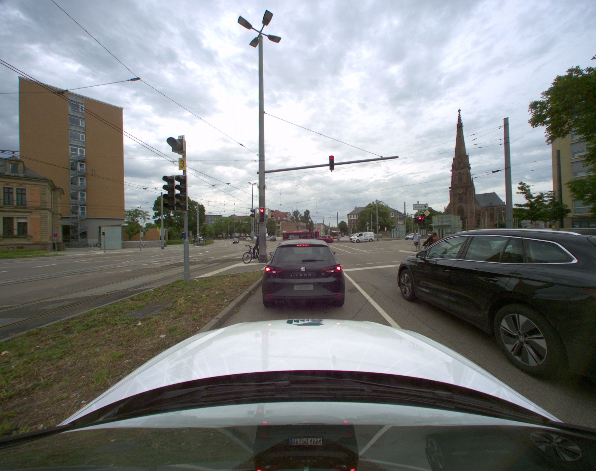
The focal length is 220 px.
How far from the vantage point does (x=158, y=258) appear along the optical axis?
19827 mm

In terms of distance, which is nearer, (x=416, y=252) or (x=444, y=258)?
(x=444, y=258)

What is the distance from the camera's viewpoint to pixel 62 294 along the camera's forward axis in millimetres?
6923

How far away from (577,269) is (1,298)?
12.1m

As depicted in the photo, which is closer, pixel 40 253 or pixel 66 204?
pixel 40 253

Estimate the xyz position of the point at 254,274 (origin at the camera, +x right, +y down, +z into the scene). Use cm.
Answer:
(-161, 143, 835)

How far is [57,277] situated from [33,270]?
5.25 metres

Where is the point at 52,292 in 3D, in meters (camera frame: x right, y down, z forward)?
(-7.60, 1.74, 7.12)

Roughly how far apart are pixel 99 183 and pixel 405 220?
7909cm

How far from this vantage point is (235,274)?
8674 mm

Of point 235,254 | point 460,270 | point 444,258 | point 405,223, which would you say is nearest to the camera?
point 460,270

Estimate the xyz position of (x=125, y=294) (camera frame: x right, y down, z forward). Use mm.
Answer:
(-4972, 1699, 6590)

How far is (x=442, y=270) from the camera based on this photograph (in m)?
3.78

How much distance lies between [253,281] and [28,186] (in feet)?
153

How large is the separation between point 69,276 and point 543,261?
53.0 feet

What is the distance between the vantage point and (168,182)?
7.04 meters

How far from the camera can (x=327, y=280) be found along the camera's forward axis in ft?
14.2

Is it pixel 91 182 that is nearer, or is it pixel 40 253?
pixel 40 253

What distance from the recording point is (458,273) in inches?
135

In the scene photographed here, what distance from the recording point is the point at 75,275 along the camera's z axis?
36.3 feet

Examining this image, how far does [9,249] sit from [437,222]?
61.3m

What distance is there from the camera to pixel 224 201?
33.4m

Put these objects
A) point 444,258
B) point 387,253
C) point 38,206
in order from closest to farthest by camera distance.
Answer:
point 444,258, point 387,253, point 38,206
